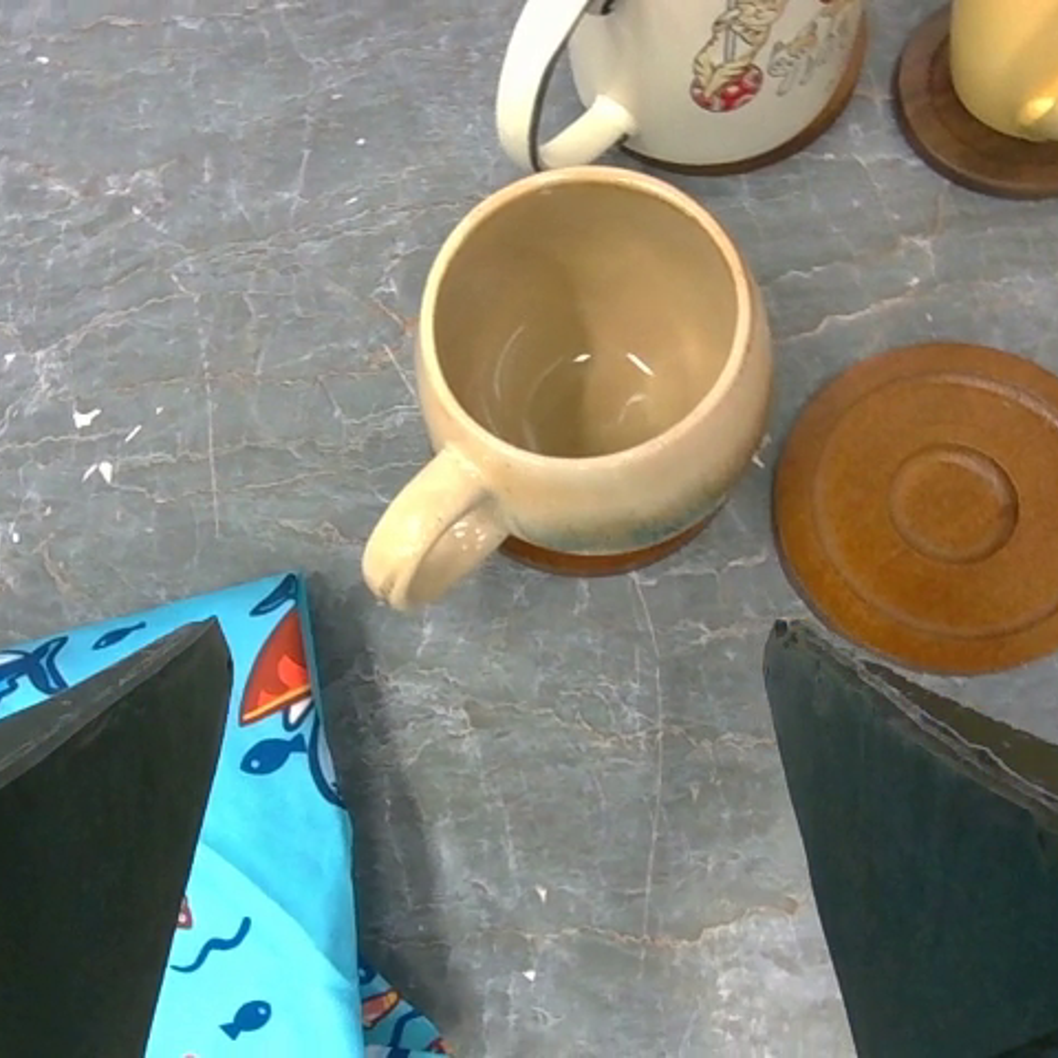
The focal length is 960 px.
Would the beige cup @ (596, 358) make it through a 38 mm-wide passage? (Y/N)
N
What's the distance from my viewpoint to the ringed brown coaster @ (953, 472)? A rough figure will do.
307 mm
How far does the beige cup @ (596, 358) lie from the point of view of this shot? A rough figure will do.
327 mm
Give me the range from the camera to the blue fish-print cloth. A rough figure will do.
257 mm
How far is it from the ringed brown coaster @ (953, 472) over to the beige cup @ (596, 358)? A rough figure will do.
122 mm
